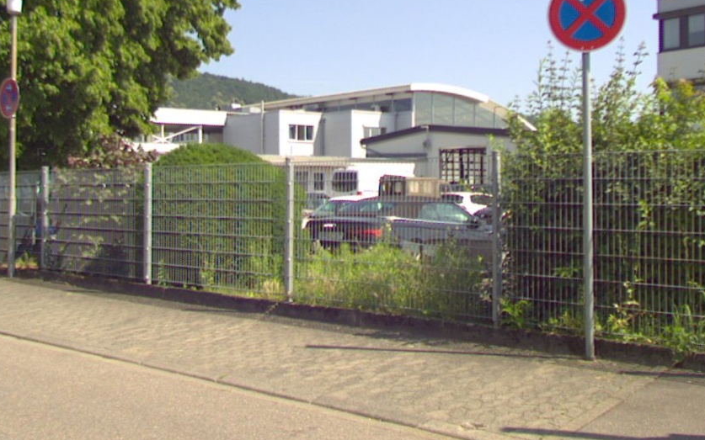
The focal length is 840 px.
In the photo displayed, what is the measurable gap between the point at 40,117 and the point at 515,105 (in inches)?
389

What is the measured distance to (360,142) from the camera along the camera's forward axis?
243 feet

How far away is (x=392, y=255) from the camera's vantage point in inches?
336

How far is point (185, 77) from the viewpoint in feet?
66.5

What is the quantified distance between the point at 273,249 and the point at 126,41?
7385mm

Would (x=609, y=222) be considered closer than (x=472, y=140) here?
Yes

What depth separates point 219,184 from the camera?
10.8m

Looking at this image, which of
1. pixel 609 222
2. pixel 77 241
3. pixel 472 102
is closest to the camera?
pixel 609 222

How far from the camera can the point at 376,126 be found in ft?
248

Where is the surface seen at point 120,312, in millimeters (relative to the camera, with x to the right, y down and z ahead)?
(-2773, 1064, 9895)

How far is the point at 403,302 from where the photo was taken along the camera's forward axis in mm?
8680

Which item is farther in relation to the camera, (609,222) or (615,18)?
(609,222)

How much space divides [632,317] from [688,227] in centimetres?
83

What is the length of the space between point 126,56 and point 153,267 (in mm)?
6559

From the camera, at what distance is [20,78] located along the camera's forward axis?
537 inches

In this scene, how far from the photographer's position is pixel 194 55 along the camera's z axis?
1987 cm

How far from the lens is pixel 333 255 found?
1065 centimetres

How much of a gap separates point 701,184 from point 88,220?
27.5 feet

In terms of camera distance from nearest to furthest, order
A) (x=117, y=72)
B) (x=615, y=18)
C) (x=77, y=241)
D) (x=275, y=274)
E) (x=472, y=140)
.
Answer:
1. (x=615, y=18)
2. (x=275, y=274)
3. (x=77, y=241)
4. (x=117, y=72)
5. (x=472, y=140)

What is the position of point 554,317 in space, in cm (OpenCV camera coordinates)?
(179, 84, 771)

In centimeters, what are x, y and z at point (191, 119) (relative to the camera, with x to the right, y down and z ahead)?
(-1489, -910, 7649)

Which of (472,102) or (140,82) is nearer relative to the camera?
(140,82)

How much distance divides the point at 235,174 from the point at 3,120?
495 cm
